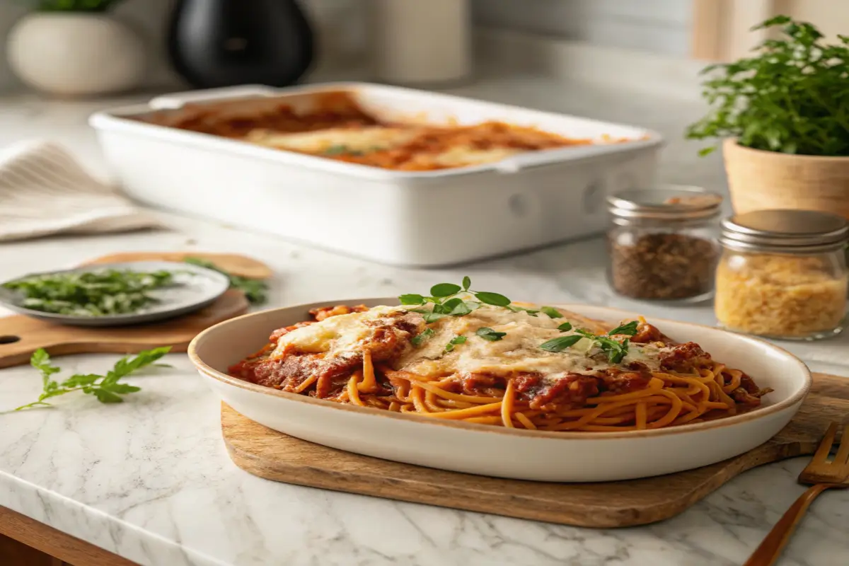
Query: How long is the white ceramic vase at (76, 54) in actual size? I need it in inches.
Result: 5.7 in.
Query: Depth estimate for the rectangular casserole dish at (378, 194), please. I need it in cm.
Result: 114.4 cm.
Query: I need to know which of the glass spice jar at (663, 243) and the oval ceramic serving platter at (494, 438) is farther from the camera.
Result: The glass spice jar.
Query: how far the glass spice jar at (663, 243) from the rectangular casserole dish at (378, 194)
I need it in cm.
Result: 18.5 cm.
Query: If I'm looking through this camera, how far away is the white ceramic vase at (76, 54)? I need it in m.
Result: 1.890 m.
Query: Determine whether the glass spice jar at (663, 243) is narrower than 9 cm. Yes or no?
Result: Yes.
